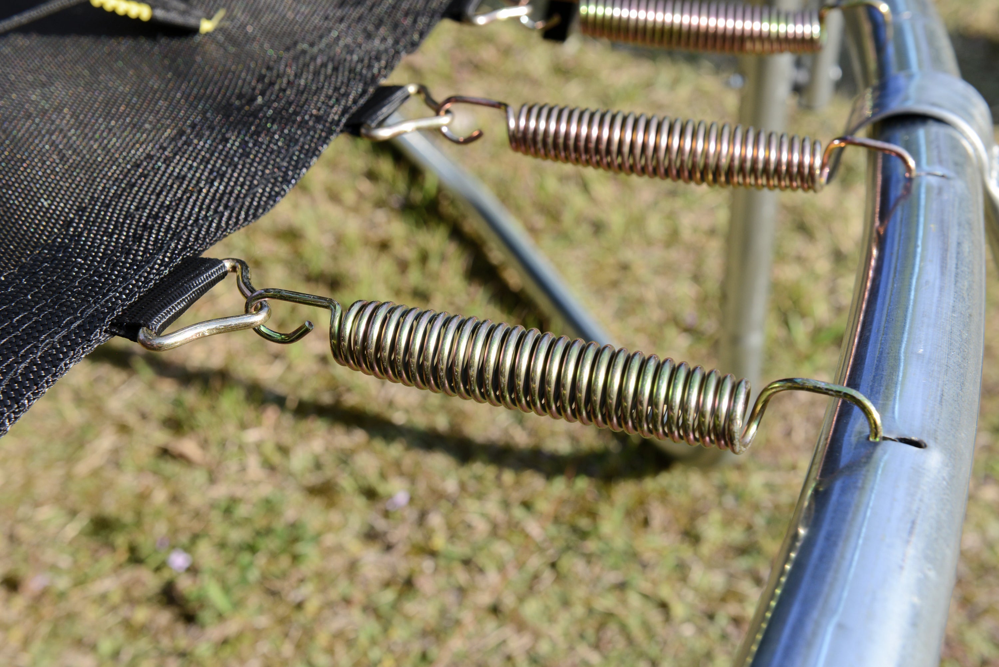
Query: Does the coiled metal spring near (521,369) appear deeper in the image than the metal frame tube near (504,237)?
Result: no
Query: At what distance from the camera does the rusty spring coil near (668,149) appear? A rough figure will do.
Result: Along the camera's viewing axis, the rusty spring coil near (668,149) is 393 mm out.
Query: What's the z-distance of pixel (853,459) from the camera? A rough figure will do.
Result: Pixel (853,459) is at a depth of 275 mm.
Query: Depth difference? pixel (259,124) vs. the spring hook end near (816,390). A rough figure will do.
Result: The depth of pixel (259,124) exceeds that of the spring hook end near (816,390) by 115 mm.
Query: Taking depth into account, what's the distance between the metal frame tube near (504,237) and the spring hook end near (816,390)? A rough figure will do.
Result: The Euclidean distance from the metal frame tube near (504,237) to the spring hook end near (816,390) measures 546 mm.
